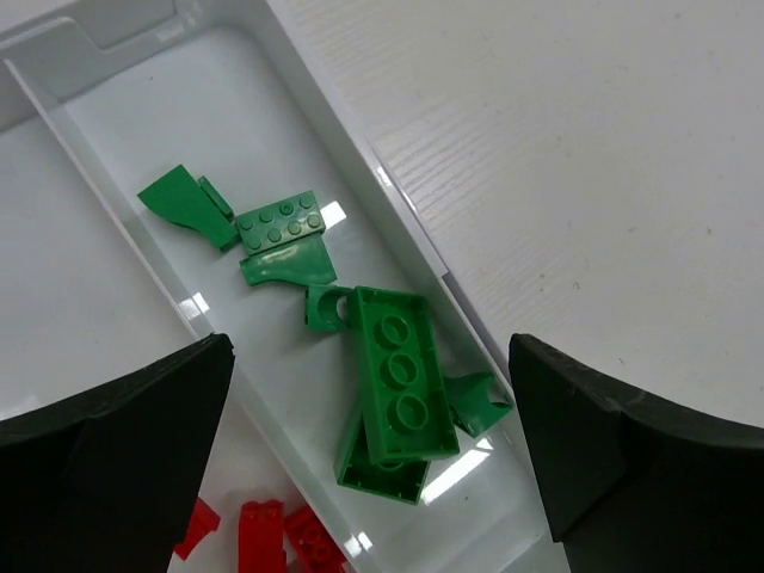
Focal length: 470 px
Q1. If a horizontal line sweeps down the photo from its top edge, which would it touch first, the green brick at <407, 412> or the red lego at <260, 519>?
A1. The green brick.

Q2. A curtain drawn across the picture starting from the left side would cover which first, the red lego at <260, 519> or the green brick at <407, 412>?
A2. The red lego.

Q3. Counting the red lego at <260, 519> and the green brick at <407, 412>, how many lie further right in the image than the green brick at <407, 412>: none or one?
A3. None.

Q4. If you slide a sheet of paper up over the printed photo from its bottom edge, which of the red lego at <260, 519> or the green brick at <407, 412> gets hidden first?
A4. The red lego.

